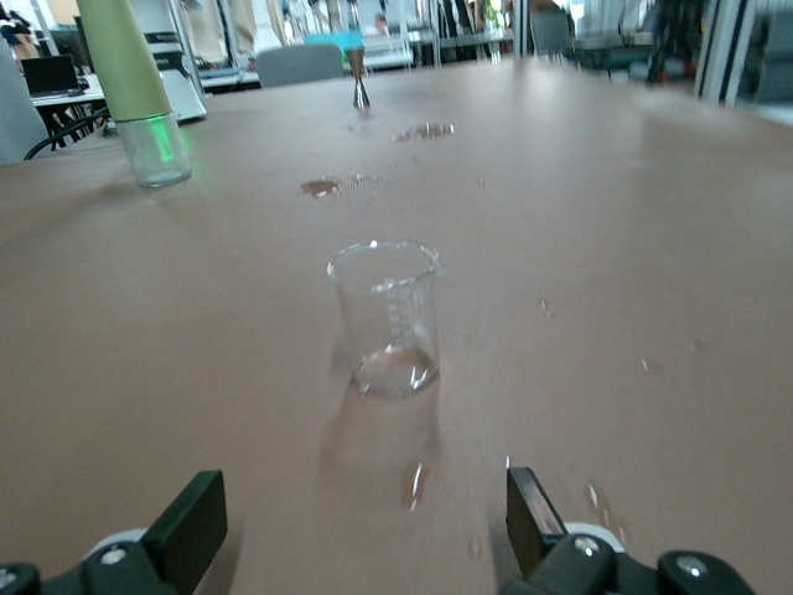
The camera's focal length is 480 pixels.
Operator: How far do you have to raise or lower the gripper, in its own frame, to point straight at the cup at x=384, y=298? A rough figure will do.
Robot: Go 5 cm up.
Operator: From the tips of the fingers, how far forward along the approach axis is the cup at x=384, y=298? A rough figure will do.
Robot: 6 cm or so.
